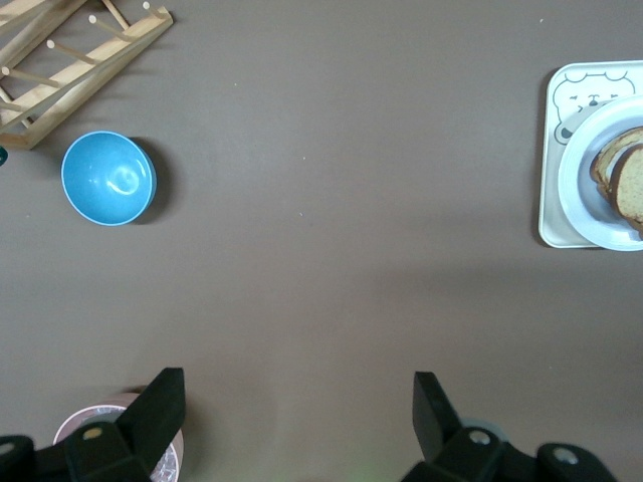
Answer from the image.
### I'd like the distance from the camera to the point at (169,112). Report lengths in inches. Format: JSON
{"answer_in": 23.2}

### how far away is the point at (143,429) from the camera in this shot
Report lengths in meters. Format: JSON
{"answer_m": 0.117}

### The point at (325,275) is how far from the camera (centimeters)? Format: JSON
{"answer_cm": 62.5}

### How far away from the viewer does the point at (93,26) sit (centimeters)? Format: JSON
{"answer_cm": 57.4}

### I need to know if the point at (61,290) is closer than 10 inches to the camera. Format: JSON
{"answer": false}

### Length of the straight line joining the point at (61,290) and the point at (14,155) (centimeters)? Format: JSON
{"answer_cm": 22.7}

